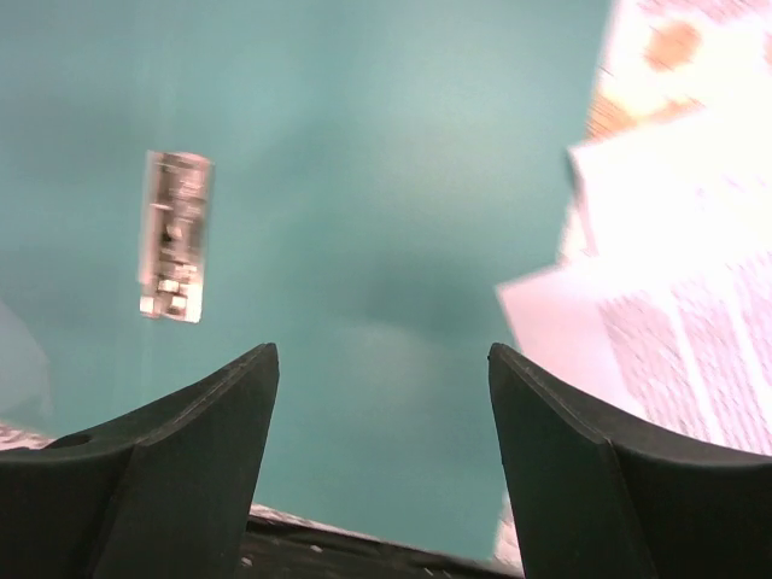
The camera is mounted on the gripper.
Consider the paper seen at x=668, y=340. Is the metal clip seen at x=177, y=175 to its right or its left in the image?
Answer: left
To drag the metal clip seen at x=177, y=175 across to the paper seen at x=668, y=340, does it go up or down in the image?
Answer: down
